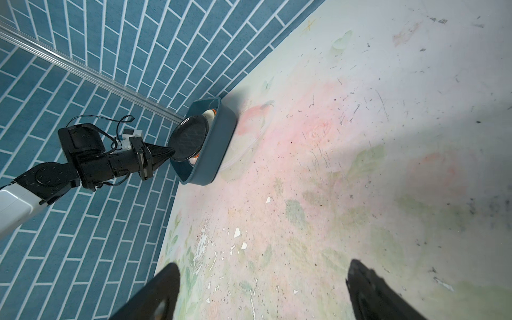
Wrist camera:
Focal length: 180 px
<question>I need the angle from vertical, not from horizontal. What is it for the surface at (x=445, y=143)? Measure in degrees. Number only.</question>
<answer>90</answer>
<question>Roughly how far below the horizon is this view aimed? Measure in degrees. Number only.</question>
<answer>35</answer>
